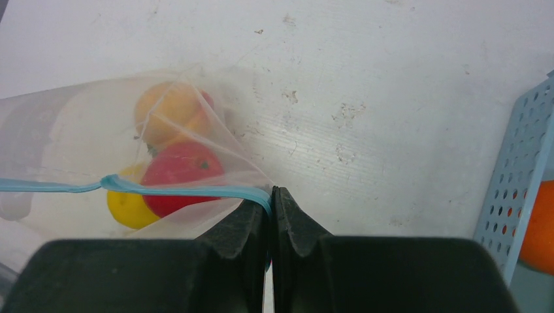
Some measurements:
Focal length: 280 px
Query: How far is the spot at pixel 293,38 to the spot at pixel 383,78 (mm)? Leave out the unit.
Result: 118
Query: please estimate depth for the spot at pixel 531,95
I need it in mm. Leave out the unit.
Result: 251
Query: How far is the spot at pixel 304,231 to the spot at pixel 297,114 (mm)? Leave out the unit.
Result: 257
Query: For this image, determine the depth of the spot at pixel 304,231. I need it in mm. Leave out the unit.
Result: 85
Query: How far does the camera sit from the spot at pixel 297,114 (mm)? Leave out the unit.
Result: 331
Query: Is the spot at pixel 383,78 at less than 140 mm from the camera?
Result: nope
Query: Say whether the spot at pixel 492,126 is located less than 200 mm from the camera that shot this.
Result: nope
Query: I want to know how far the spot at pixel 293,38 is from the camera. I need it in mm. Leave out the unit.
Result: 343
